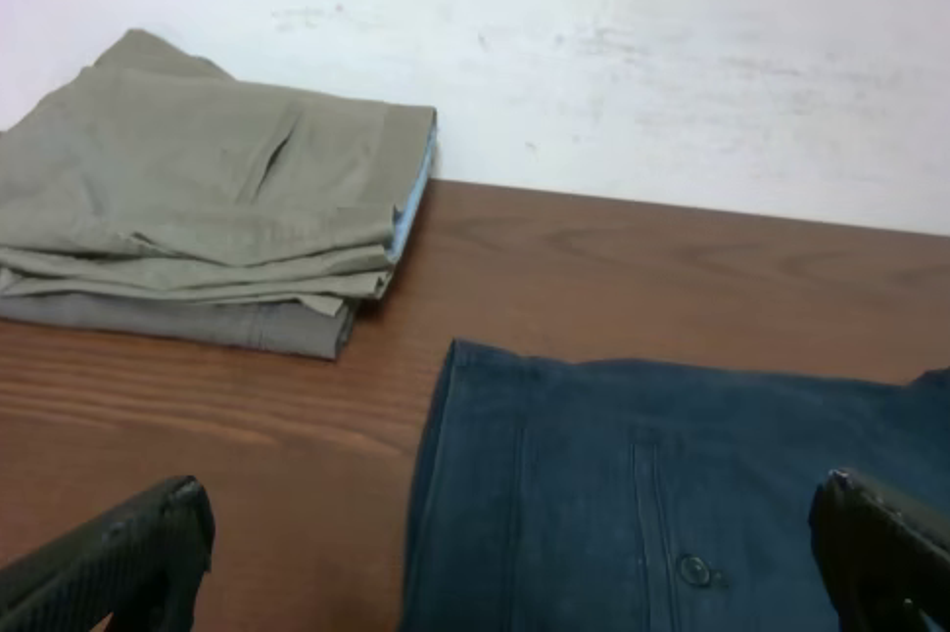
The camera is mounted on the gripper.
Operator: I need to know whether the navy fabric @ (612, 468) is less than 60cm from the hand's fingertips.
Robot: yes
